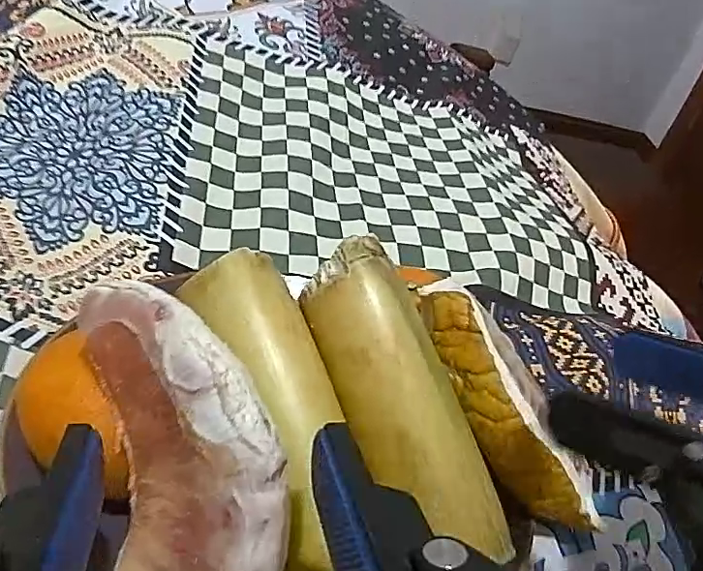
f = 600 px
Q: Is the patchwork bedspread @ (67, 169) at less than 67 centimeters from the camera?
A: Yes
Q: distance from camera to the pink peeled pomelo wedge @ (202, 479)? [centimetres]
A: 13.4 centimeters
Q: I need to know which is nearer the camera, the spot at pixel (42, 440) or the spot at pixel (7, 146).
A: The spot at pixel (42, 440)
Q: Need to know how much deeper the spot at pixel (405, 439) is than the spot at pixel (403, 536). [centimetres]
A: 8.3 centimeters
